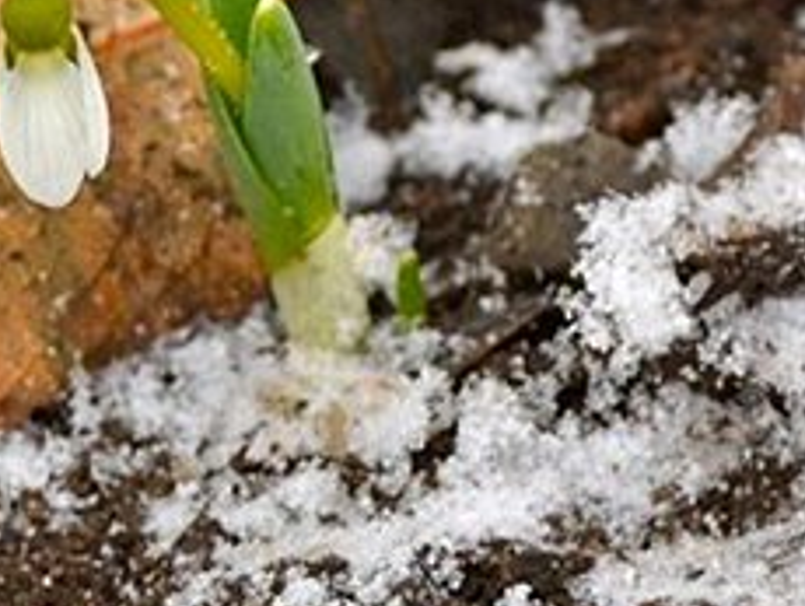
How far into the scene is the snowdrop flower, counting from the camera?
The depth is 36.1 cm.
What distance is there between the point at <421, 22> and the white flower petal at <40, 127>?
Around 7.2 cm.
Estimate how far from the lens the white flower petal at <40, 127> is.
I'd say 36.2 cm.
